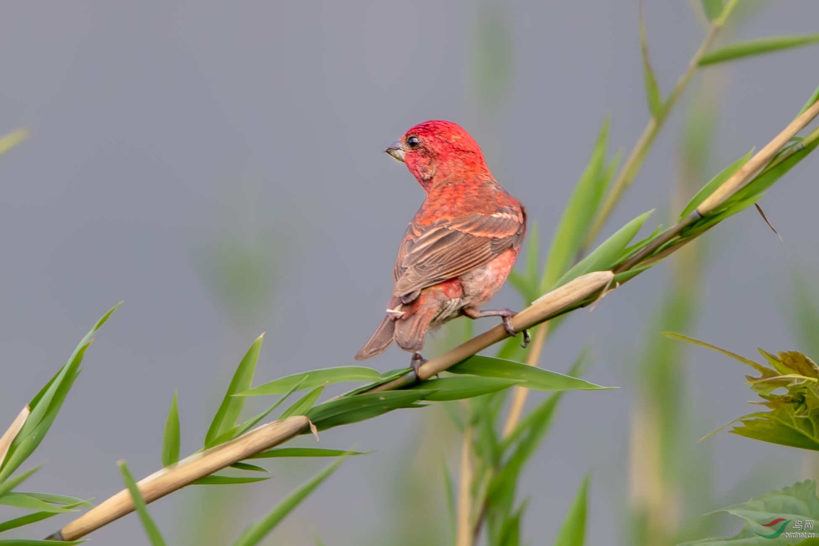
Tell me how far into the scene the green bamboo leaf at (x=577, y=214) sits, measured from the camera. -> I'd say 569 mm.
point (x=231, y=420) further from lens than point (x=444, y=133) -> No
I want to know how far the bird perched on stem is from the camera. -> Maybe 653 mm.
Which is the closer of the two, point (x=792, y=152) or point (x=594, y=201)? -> Point (x=792, y=152) sits closer.
